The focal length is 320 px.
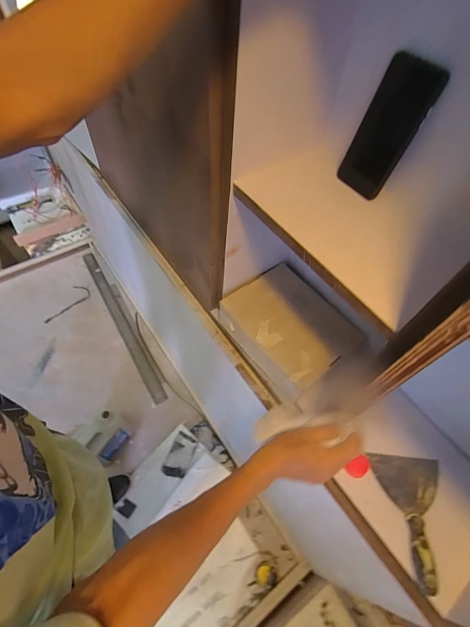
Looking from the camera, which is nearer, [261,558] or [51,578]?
[51,578]

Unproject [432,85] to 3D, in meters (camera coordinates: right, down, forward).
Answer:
(0.242, -0.278, 0.387)

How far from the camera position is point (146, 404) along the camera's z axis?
133.8cm

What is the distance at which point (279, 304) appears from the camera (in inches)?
27.61

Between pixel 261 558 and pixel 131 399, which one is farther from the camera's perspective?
pixel 131 399

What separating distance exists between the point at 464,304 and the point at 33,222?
77.45 inches

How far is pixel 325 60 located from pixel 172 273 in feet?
1.922

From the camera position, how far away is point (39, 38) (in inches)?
8.22

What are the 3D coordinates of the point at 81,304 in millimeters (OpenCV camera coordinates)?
(-780, -44, 1613)

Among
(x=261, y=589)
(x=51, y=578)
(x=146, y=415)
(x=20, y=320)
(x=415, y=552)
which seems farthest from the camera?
(x=20, y=320)

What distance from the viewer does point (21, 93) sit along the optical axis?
0.741ft

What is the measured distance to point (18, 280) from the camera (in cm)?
165.1

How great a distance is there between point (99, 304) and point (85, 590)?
146.6 cm

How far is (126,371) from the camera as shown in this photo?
144.0 centimetres

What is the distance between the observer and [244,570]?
1.068 m

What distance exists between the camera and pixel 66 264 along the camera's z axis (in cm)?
170.8

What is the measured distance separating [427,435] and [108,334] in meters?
1.368

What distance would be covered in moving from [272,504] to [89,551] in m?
0.968

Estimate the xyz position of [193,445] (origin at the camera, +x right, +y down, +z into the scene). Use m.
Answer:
(-0.168, 0.532, 1.279)

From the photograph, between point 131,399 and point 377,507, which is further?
point 131,399

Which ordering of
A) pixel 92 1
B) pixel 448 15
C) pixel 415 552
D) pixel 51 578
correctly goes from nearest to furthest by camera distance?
pixel 92 1 → pixel 51 578 → pixel 448 15 → pixel 415 552

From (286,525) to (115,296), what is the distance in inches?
50.70

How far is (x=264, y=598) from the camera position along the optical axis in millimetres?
1026
